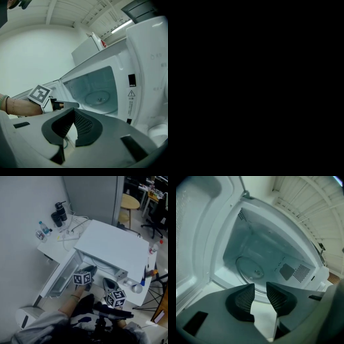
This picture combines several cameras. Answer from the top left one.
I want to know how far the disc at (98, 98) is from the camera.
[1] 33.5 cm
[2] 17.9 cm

1

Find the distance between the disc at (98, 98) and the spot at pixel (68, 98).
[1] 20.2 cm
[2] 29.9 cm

1

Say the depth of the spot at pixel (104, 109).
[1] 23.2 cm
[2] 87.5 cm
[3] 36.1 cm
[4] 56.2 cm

1

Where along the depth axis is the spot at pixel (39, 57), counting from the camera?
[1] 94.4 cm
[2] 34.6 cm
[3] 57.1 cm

3

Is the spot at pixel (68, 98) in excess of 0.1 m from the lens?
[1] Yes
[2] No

1

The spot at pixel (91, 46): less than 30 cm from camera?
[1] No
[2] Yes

1

